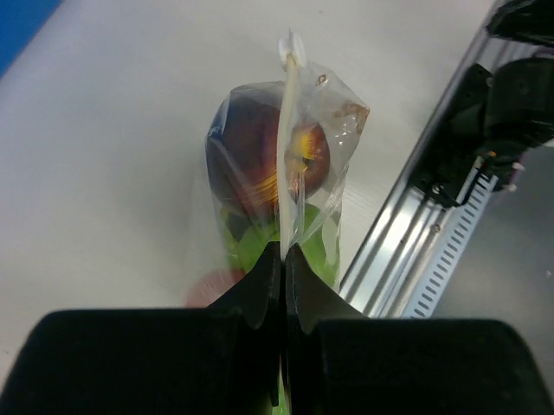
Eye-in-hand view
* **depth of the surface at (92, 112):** 35.4 centimeters
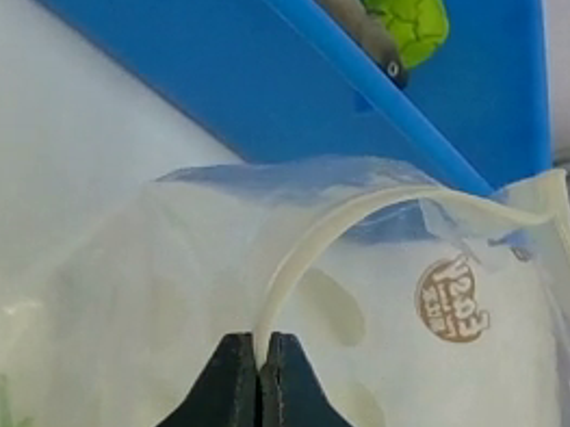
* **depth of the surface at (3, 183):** 37.0 centimeters
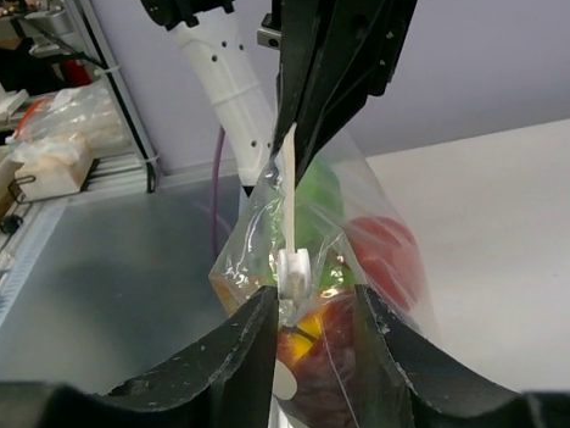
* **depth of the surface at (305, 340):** 17.8 centimeters
